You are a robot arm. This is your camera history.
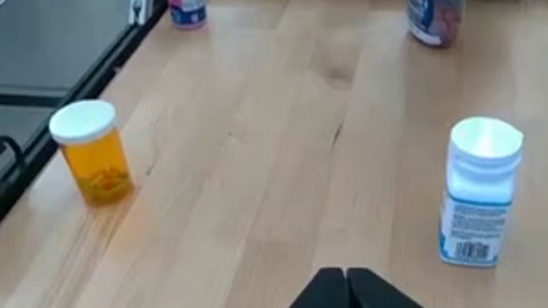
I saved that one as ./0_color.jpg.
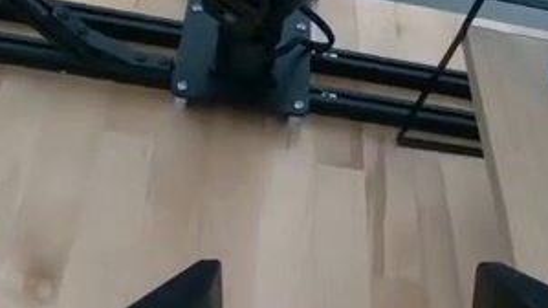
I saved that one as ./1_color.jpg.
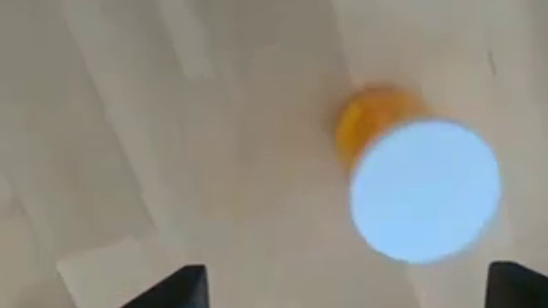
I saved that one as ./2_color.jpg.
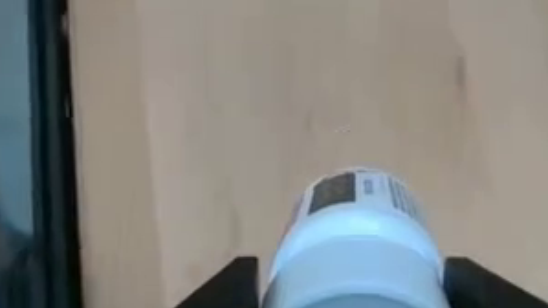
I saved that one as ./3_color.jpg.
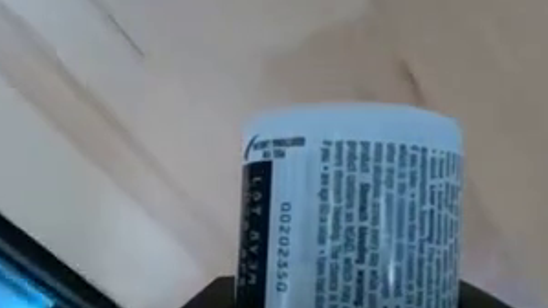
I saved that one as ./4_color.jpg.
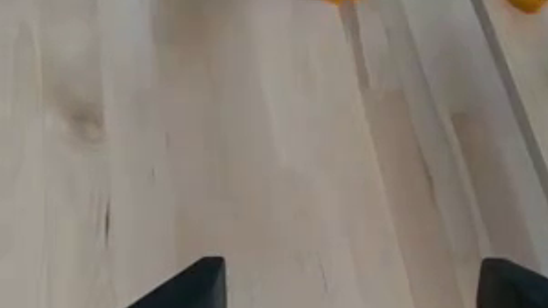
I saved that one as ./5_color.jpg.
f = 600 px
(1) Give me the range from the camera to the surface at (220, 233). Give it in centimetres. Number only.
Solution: 46.4
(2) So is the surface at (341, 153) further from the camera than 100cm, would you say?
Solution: nope
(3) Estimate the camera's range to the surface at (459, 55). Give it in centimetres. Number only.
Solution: 63.8
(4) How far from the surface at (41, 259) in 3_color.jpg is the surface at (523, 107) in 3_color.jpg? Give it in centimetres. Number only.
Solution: 28.1
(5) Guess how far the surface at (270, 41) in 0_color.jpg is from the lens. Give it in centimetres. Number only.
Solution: 62.9
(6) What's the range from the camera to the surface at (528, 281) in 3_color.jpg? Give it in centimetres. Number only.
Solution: 28.5
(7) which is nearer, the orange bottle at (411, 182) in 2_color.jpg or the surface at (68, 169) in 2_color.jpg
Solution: orange bottle at (411, 182) in 2_color.jpg
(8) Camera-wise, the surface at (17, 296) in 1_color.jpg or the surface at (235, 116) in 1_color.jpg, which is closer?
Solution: surface at (17, 296) in 1_color.jpg
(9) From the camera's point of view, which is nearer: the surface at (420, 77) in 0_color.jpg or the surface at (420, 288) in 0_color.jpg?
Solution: surface at (420, 288) in 0_color.jpg
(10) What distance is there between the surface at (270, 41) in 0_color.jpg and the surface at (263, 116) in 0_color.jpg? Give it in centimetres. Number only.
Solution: 13.9
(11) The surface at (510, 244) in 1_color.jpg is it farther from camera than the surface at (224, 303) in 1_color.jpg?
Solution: nope
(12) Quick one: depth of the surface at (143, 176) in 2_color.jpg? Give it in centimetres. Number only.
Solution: 22.8
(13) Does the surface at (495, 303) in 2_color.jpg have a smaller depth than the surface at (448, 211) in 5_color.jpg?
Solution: yep
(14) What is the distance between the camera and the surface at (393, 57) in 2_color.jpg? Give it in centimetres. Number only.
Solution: 21.9
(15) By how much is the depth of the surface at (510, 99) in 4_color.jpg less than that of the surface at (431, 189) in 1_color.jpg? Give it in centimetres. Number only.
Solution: 39.6
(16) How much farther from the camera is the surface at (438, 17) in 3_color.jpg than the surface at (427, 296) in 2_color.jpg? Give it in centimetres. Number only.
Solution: 9.7
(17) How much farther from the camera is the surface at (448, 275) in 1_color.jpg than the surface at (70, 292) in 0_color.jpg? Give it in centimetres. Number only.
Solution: 11.7
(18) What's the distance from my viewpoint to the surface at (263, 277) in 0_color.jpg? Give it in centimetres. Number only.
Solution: 37.5
